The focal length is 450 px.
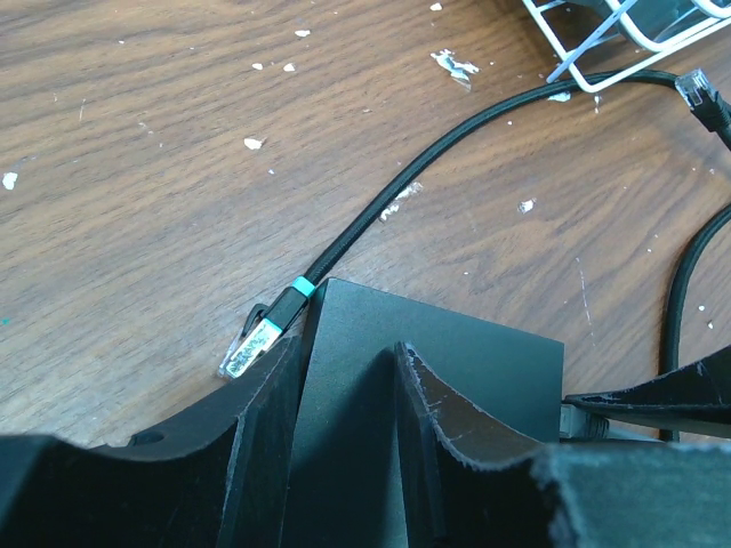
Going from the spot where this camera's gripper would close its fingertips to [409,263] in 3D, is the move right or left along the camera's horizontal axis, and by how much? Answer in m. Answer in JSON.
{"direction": "right", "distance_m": 0.024}

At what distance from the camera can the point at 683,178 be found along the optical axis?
10.53 inches

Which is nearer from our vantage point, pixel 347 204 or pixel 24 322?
pixel 24 322

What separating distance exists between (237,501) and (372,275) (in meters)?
0.120

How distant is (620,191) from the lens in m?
0.246

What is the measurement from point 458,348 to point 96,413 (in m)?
0.123

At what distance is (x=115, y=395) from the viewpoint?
0.144m

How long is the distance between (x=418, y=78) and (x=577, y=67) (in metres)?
0.106

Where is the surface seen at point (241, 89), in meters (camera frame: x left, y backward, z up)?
(0.055, -0.185, 0.079)

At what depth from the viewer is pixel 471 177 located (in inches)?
8.42

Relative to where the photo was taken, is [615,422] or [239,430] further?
[615,422]

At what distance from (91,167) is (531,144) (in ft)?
0.659

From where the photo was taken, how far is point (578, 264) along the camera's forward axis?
0.731 ft

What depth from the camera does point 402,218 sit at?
19.6 centimetres

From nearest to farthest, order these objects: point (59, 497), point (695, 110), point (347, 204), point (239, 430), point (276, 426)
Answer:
point (59, 497), point (239, 430), point (276, 426), point (347, 204), point (695, 110)

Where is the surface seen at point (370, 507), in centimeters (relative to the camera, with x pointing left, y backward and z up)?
(0.1, -13.9, -7.2)

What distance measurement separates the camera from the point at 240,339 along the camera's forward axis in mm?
161

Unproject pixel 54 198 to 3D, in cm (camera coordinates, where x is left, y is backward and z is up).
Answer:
(11.0, -15.2, 2.7)

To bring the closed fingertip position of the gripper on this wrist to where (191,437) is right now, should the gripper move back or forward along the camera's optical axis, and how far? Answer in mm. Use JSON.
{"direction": "back", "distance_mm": 76}

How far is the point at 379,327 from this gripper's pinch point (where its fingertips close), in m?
0.014

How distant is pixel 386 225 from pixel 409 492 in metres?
0.115

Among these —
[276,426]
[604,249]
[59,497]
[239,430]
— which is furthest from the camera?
[604,249]

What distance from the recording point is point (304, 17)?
0.671 feet

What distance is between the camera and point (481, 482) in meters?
0.046

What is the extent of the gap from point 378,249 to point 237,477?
0.127 m

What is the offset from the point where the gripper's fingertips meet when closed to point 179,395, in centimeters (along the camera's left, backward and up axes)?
(5.7, -0.2, -1.6)
